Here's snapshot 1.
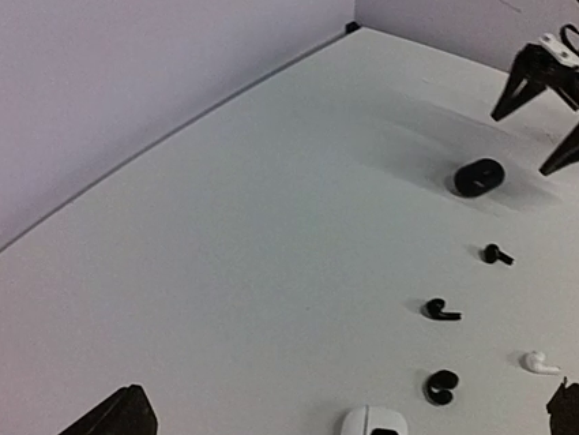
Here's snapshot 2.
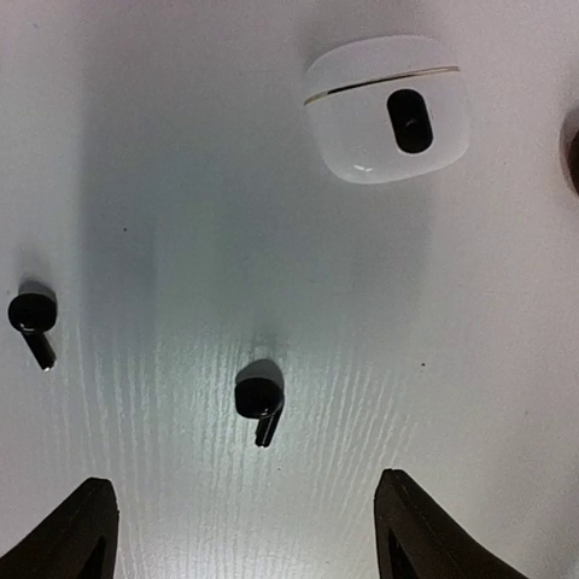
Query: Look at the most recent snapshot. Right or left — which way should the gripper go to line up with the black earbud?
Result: Left.
